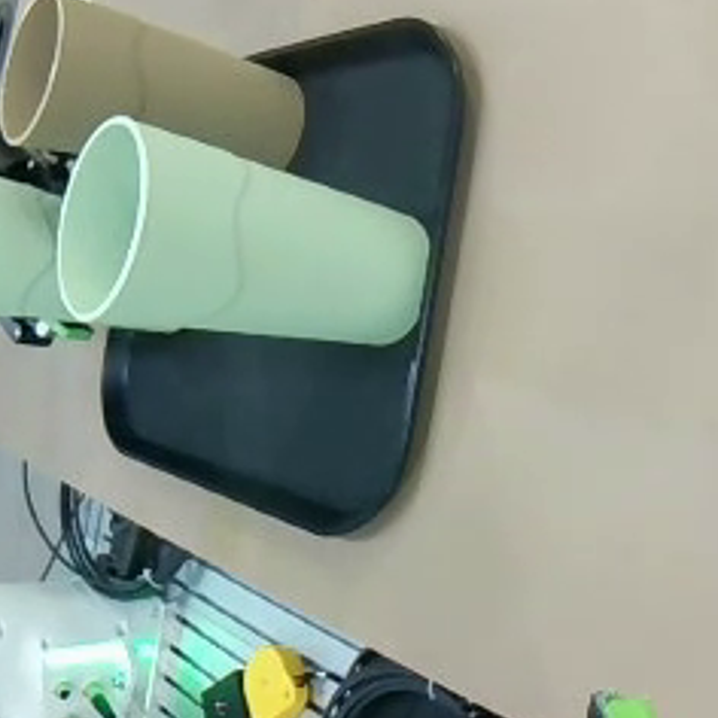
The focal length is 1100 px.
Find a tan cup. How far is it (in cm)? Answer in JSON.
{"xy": [89, 62], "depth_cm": 53.2}
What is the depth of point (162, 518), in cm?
71.4
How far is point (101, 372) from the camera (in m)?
0.79
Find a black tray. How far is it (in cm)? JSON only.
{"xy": [299, 427], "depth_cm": 59.3}
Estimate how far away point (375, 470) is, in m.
0.54
